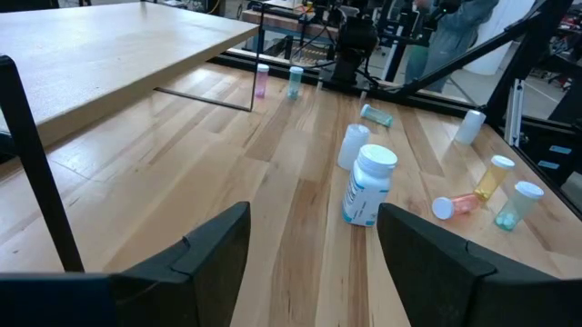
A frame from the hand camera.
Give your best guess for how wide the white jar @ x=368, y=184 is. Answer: The white jar @ x=368, y=184 is roughly 0.041 meters across.
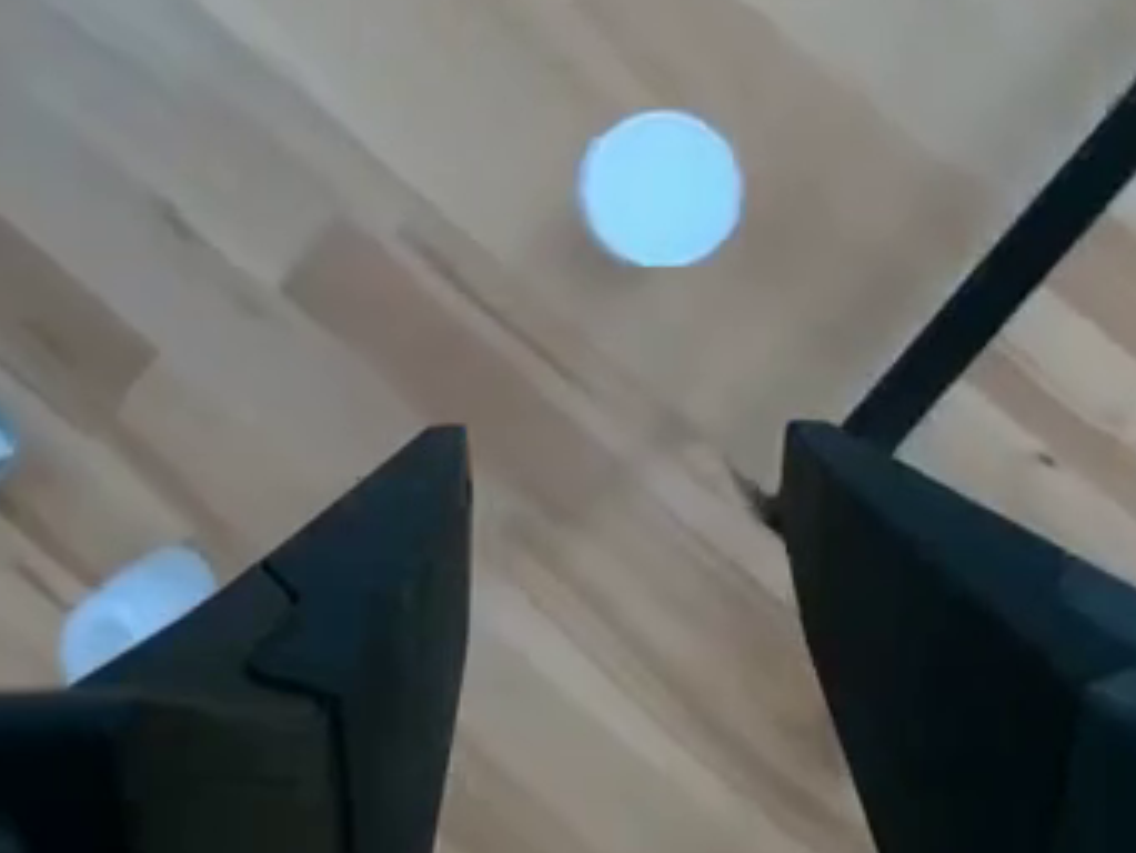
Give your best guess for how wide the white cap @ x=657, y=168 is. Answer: The white cap @ x=657, y=168 is roughly 0.027 meters across.
